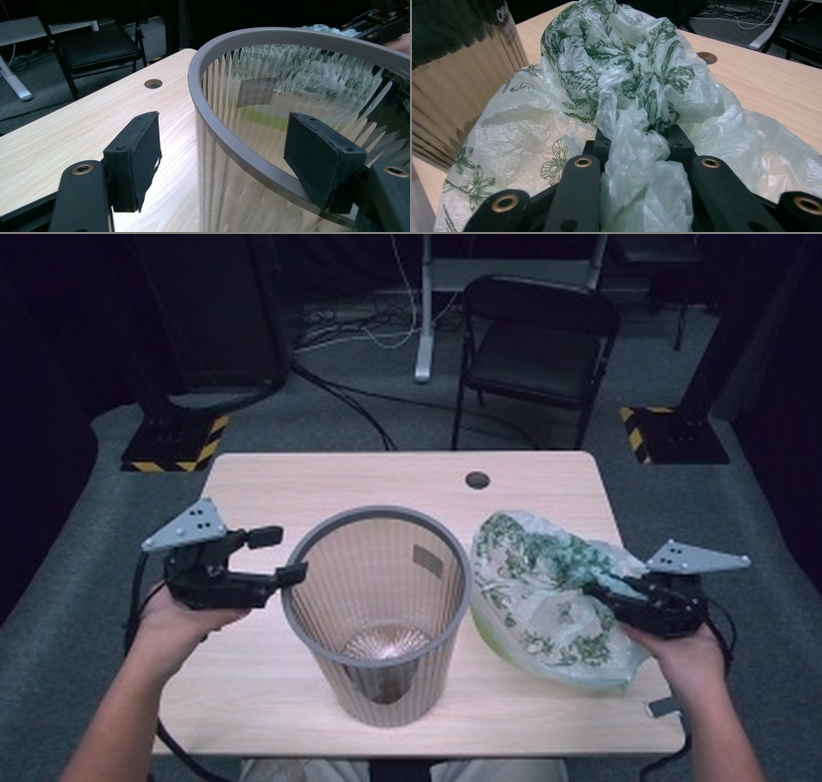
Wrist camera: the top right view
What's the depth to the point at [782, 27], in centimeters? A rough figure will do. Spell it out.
Ninety-four centimetres.
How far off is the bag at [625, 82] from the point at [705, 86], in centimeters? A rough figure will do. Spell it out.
Four centimetres.
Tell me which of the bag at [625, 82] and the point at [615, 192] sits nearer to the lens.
The point at [615, 192].
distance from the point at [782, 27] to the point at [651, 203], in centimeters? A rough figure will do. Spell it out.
One hundred twenty-two centimetres.
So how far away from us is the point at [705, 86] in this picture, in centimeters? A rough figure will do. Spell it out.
Ten centimetres.
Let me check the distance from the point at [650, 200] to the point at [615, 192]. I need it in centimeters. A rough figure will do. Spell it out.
One centimetre.
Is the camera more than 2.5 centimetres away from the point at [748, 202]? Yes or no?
Yes.
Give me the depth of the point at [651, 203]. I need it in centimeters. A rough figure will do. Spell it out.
Seven centimetres.
